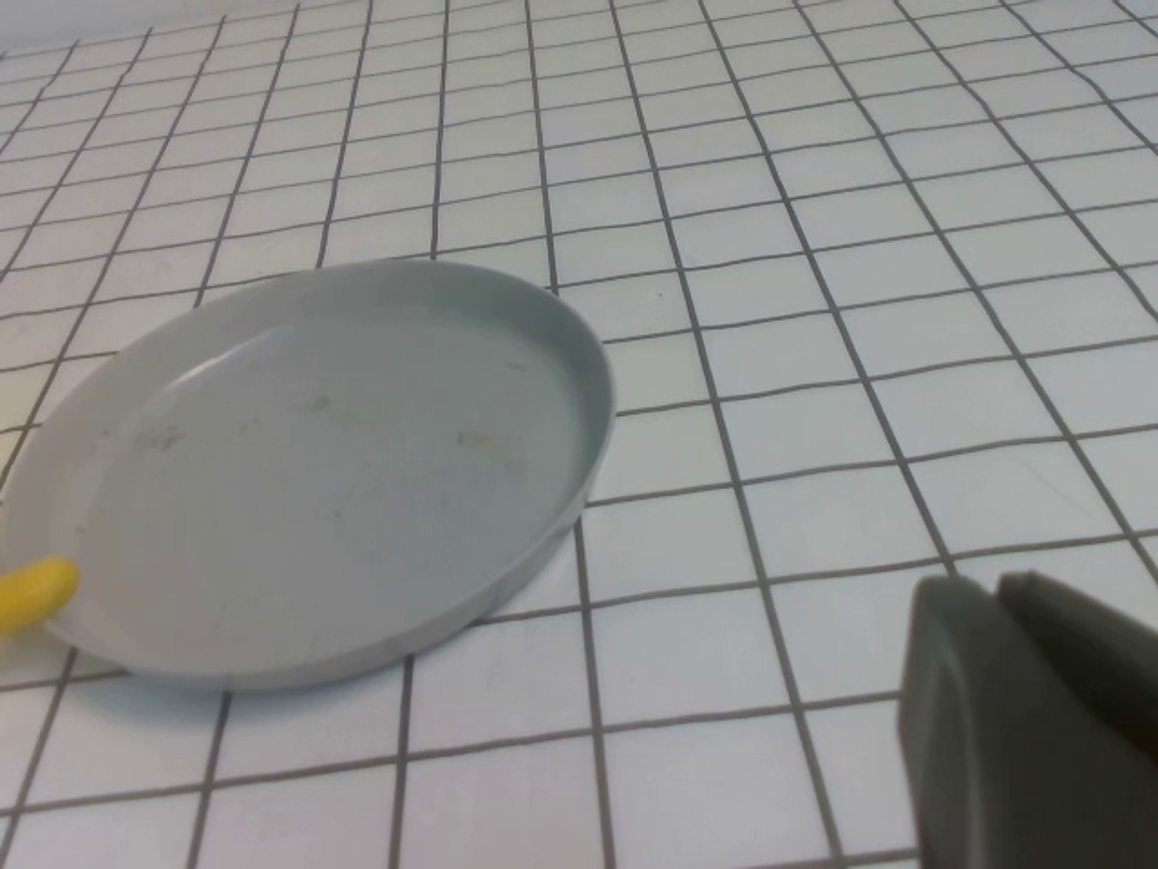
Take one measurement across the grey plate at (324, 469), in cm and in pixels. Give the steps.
True span ≈ 18.2 cm
Edge pixels: (43, 589), (607, 357)
Span in the image = sqrt((607 - 43)^2 + (589 - 357)^2) = 610 px
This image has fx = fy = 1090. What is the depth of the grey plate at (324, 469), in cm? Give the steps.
Distance from the camera = focal length * true span / span in the image = 1090 * 18.2 / 610 = 32.5 cm
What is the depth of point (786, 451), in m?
0.341
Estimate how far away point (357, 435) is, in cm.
37.2
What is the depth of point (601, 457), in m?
0.331
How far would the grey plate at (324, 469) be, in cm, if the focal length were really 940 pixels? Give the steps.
Distance from the camera = focal length * true span / span in the image = 940 * 18.2 / 610 = 28.0 cm
